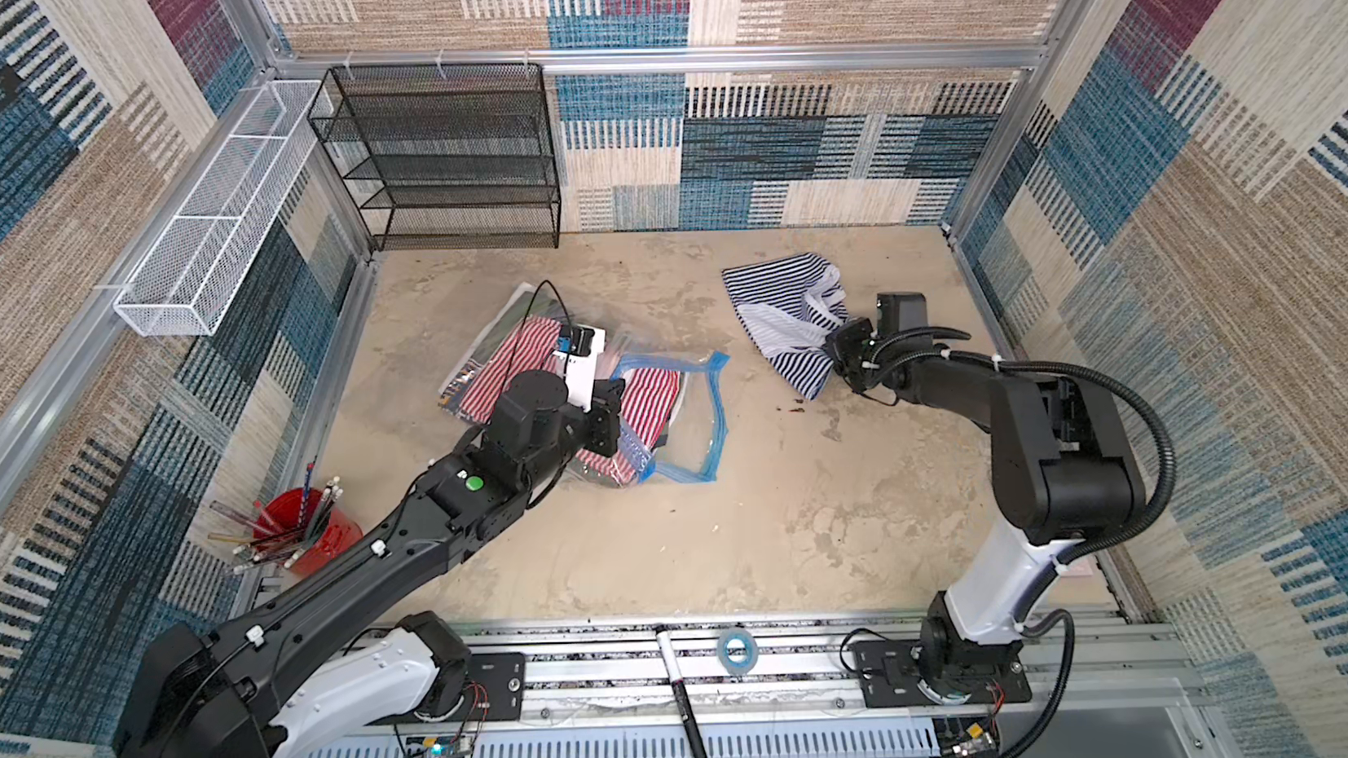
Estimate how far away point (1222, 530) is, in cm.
70.9
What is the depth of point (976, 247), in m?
1.210
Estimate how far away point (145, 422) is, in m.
0.712
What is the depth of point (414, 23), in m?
0.922
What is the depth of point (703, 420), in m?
0.936
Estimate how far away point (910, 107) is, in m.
1.064
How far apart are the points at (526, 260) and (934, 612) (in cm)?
85.7
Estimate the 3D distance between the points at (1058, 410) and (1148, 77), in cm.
52.8
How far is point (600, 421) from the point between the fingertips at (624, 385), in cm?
10.5
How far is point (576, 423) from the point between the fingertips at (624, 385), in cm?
12.4
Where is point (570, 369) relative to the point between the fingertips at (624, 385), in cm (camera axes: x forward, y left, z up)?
-11.2, 5.5, 3.3
